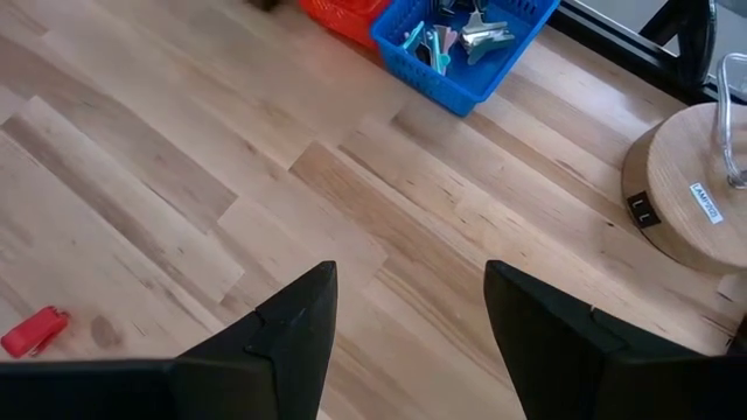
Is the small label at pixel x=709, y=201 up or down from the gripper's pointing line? Down.
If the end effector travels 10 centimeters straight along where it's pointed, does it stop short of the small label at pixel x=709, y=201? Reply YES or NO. YES.
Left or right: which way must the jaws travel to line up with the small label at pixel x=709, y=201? Right.
